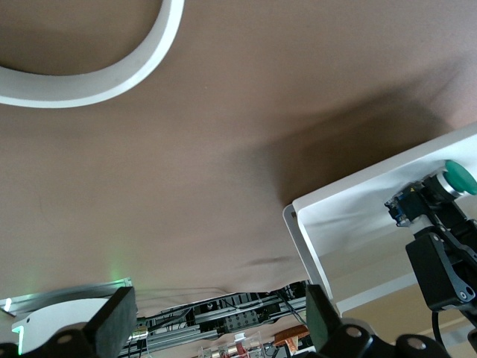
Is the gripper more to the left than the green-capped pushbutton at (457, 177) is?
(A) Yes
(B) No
A
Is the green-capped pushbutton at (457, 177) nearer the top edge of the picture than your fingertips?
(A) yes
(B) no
A
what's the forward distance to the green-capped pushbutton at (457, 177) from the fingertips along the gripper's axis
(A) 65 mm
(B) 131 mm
B
